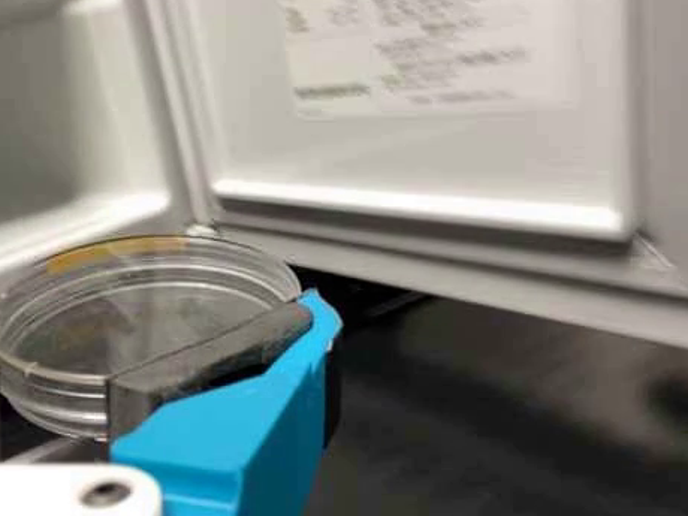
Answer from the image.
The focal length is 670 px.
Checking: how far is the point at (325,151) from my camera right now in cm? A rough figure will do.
34
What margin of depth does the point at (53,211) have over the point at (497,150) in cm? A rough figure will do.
21
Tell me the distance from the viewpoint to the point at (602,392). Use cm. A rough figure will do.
32
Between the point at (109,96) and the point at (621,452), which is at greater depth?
point at (109,96)
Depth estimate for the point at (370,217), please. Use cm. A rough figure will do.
32
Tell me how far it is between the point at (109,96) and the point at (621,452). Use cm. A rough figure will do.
37
